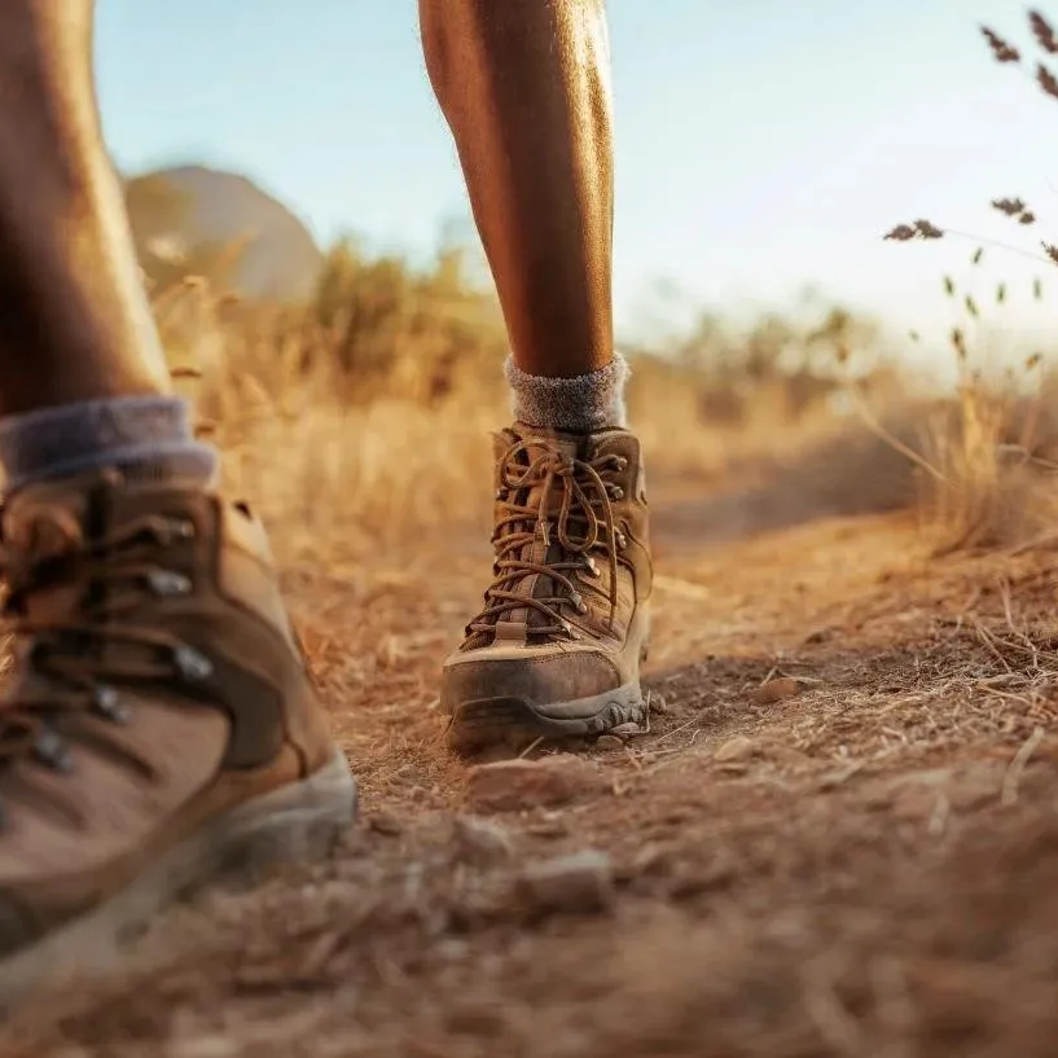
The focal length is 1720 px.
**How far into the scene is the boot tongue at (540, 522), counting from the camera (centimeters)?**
around 100.2 cm

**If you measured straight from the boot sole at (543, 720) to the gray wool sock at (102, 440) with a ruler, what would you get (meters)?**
around 0.313 m

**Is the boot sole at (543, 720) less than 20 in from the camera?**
no

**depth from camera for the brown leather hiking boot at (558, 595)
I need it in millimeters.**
around 995 mm

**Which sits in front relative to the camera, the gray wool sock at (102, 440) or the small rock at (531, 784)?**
the gray wool sock

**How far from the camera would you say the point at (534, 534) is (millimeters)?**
around 1006 mm

